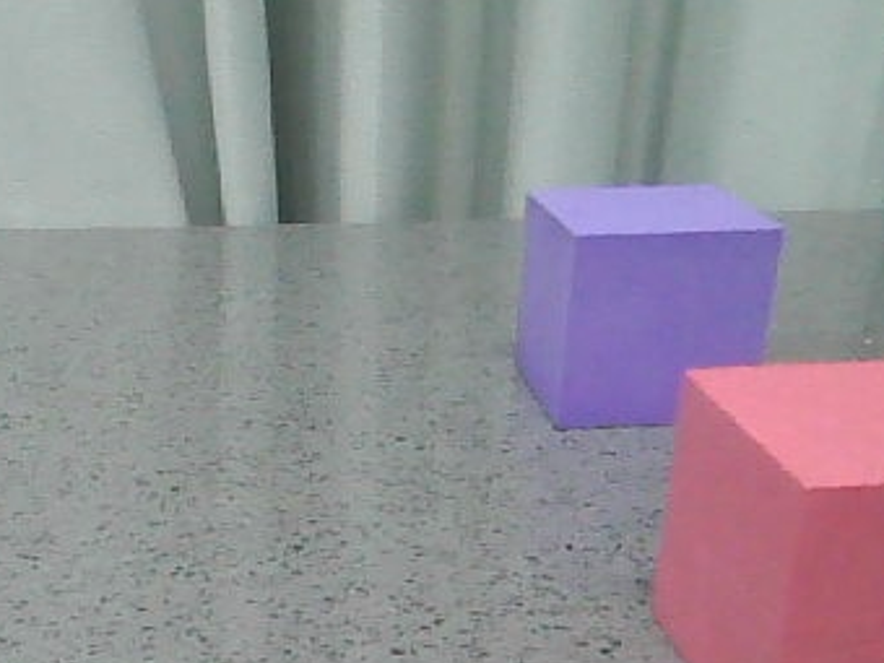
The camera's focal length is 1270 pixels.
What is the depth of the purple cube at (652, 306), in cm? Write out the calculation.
Physical size ≈ 7.8 cm
Edges: (521, 306), (770, 306)
Apparent size = 770 − 521 = 249 px
Depth = focal length × physical size / apparent size = 1270 × 7.8 / 249 = 39.8 cm
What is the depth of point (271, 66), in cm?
62.3
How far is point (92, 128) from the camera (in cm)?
60.6
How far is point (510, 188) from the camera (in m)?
0.65
